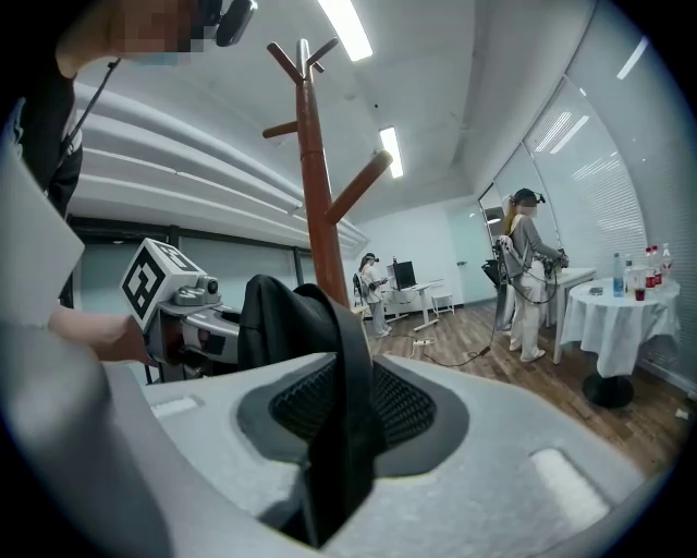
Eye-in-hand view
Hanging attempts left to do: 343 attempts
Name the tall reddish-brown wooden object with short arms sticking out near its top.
A coat rack
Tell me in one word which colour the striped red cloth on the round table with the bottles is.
White
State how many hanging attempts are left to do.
There are 343 attempts left to do.
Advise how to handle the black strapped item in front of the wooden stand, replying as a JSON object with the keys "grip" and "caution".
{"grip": "Hold it firmly by the strap", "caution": "Keep the strap from snagging on the stand's pegs"}
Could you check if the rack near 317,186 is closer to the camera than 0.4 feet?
no
